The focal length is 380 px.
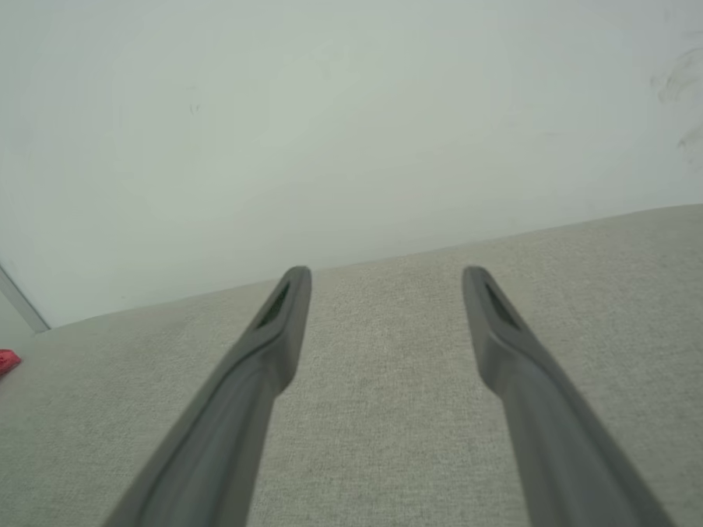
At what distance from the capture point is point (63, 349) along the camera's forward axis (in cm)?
54.9

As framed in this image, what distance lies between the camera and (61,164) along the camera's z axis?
757 millimetres

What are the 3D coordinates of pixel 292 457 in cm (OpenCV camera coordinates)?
(-4.0, 13.1, 26.2)

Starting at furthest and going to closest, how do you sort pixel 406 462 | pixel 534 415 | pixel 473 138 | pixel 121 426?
pixel 473 138 > pixel 121 426 > pixel 406 462 > pixel 534 415

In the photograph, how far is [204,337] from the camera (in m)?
0.441

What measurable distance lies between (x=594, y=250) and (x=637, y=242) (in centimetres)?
4.5

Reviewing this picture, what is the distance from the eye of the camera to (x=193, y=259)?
0.803 m

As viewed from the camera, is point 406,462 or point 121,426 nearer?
point 406,462

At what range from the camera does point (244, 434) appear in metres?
0.069

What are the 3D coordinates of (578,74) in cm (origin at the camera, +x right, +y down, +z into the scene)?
(32.7, -27.4, 51.0)

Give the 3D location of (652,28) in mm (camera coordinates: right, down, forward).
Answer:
(412, -323, 464)

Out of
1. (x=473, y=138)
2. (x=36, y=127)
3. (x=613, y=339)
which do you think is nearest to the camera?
(x=613, y=339)

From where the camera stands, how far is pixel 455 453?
0.227 m

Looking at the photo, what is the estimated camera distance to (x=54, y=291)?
930 mm

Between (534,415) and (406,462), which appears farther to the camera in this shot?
(406,462)

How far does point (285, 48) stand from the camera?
57.7cm

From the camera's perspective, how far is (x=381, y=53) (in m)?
0.553

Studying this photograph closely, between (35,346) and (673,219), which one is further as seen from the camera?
(35,346)

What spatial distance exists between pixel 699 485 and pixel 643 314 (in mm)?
136

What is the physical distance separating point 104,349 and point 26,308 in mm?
679

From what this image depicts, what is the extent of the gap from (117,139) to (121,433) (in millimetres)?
573

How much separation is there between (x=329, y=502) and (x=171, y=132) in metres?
0.659

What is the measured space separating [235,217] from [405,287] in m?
0.445
